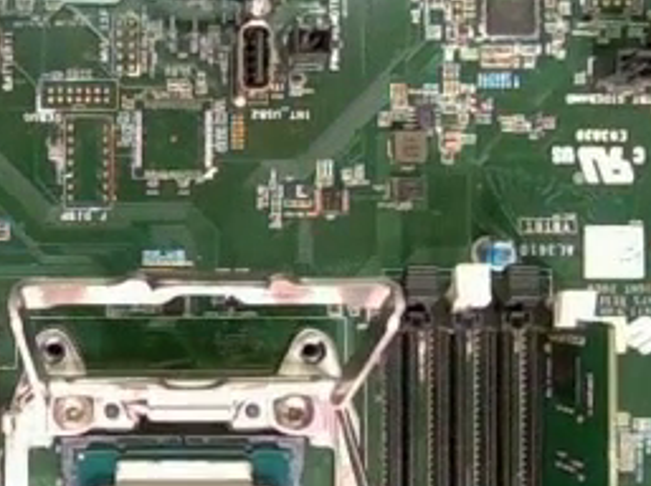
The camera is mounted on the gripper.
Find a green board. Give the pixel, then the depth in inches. column 173, row 135, 8.5 inches
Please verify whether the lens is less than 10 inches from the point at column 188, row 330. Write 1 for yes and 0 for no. 1
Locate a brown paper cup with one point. Brown paper cup not visible.
